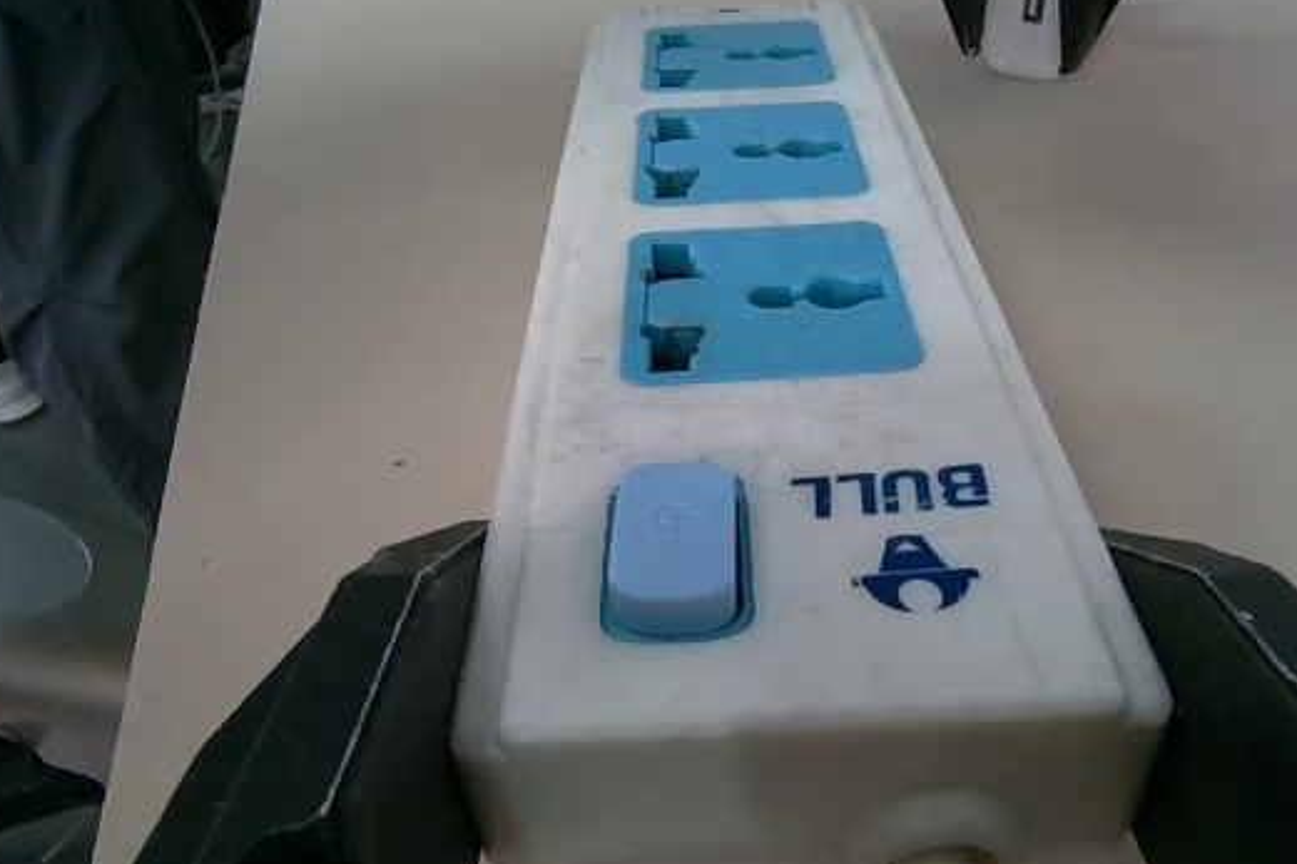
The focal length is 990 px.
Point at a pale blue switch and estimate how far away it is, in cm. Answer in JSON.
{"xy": [673, 576], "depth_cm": 7.6}
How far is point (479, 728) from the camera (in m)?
0.071
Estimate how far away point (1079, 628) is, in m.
0.074
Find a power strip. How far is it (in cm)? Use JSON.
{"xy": [805, 638], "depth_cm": 7.5}
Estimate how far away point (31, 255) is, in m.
0.802
